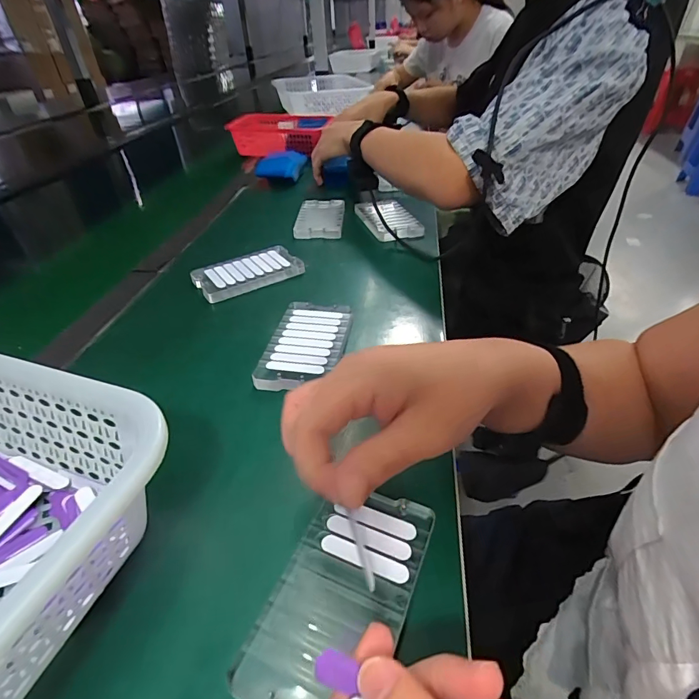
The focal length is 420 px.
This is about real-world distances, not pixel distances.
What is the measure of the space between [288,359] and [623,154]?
0.556 metres

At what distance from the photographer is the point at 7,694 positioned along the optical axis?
17.8 cm

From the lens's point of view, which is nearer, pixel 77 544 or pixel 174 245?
pixel 77 544

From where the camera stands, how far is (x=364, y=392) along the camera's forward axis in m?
0.199

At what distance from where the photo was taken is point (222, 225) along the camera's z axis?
0.652 m

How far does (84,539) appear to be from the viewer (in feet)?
0.574

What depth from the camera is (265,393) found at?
353 mm

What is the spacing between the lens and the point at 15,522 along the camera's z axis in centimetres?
25.7

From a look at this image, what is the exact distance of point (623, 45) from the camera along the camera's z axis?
1.391 ft

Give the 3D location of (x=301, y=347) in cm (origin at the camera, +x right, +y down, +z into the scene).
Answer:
(-4.3, -0.2, 38.0)

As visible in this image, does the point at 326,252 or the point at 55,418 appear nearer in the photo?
the point at 55,418

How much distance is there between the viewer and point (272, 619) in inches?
8.33

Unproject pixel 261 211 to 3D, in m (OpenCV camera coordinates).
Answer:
(-0.146, -0.231, 0.700)

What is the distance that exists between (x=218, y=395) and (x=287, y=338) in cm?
8.0

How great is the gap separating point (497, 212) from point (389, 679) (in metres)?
0.457

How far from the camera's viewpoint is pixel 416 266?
508mm

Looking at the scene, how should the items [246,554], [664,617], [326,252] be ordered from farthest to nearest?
[326,252] > [246,554] > [664,617]

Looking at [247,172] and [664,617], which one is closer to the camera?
[664,617]

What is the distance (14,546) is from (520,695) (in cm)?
35.4

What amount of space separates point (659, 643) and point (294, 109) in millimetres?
1359

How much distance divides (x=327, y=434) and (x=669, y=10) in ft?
1.908

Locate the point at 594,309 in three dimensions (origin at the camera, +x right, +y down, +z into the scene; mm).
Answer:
(421, -69, 721)

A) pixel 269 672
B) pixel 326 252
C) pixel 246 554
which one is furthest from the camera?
pixel 326 252
